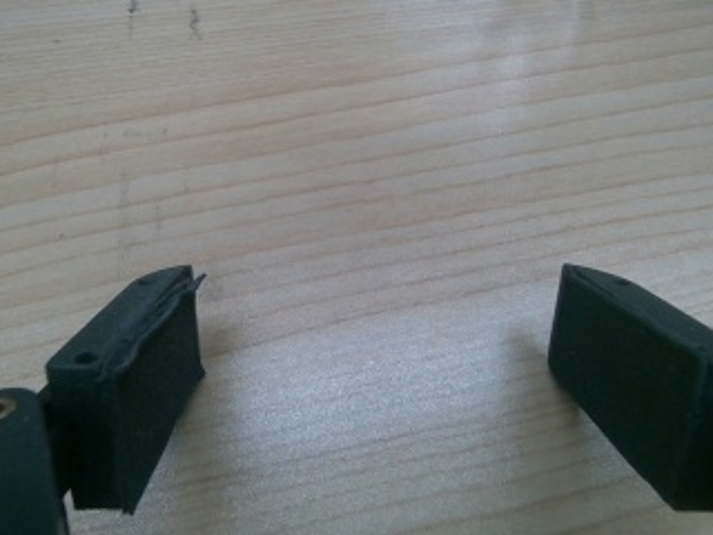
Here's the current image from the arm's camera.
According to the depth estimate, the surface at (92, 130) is 14 centimeters from the camera.
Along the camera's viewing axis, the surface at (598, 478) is 10 centimeters out.
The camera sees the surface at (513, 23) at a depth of 17 centimeters.
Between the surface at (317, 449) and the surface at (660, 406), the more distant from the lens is the surface at (317, 449).
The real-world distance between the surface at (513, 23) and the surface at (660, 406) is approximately 14 centimeters.
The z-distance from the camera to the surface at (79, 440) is 6 centimeters.
